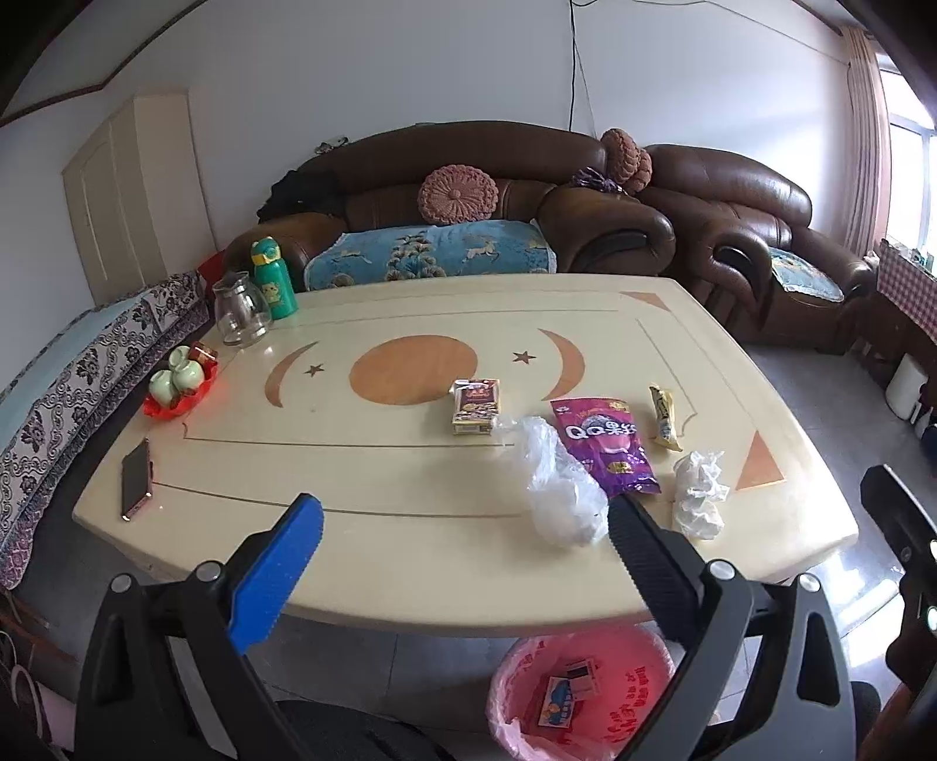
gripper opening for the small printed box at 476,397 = 0.057 m
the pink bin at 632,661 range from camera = 0.399 m
